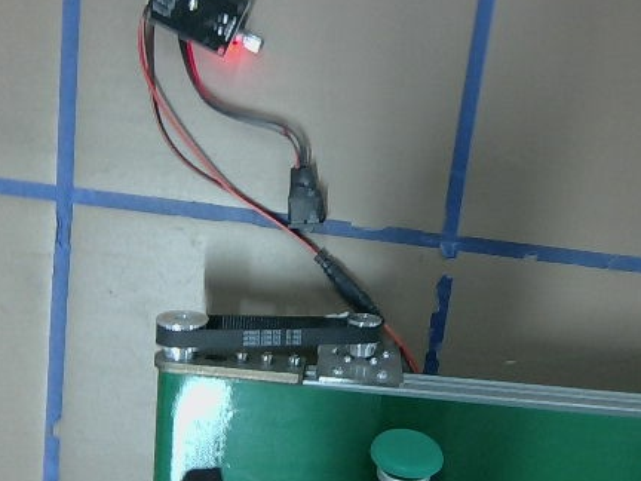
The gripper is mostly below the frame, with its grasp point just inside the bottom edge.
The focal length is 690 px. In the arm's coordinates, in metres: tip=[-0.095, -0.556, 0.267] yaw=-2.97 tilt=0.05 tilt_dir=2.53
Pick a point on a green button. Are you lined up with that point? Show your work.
Green button: pixel (405, 453)
Going straight down, the gripper lands at: (382, 259)
Gap right in the picture ≈ 0.007 m
Gap up in the picture ≈ -0.094 m
Picture right, in the arm's axes = (cos(yaw), sin(yaw)) = (cos(-2.97), sin(-2.97)) = (-0.985, -0.171)
Picture up, in the arm's axes = (-sin(yaw), cos(yaw)) = (0.171, -0.985)
Move = gap right · picture right + gap up · picture up = 0.007 · (-0.985, -0.171) + (-0.094) · (0.171, -0.985) = (-0.023, 0.091) m
Target = tip + move = (-0.095, -0.556) + (-0.023, 0.091) = (-0.118, -0.465) m
Length of the move = √((-0.023)² + 0.091²) = 0.094 m
Lined up (within 0.02 m)? 0.094 ≥ 0.02, so no
